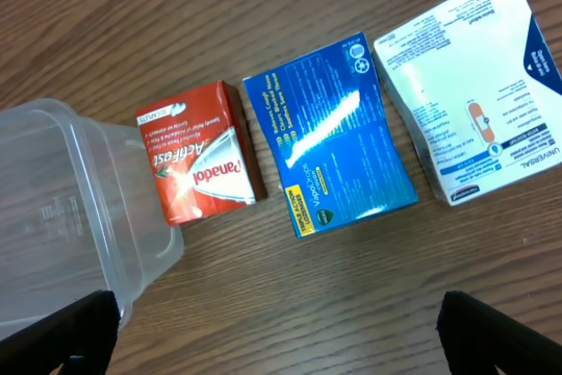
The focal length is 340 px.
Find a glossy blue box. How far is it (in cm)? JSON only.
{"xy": [331, 132], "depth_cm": 21.1}
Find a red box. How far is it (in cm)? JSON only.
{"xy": [199, 153], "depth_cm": 23.5}
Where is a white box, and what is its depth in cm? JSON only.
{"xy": [483, 99], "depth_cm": 18.5}
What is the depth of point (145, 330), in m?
0.297
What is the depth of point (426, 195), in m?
0.234
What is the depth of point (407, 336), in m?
0.248
